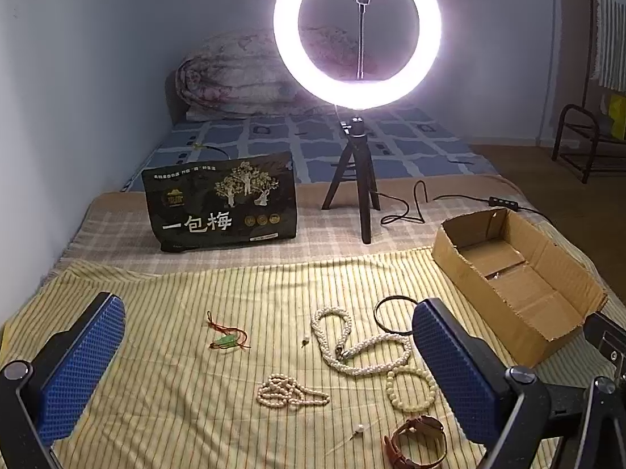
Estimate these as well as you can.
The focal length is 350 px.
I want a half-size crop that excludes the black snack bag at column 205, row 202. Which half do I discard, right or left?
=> left
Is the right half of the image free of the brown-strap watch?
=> no
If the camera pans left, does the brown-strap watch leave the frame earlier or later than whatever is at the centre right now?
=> earlier
